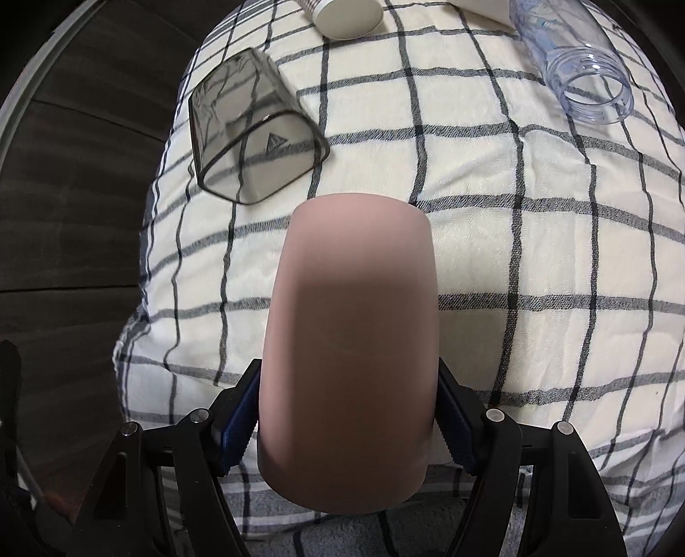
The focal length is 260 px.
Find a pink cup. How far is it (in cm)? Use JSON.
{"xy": [349, 343], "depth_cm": 7.6}
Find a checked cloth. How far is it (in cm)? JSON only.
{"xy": [492, 240], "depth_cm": 11.8}
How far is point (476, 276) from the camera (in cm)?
12.1
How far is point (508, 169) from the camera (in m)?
0.11
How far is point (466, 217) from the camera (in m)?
0.12
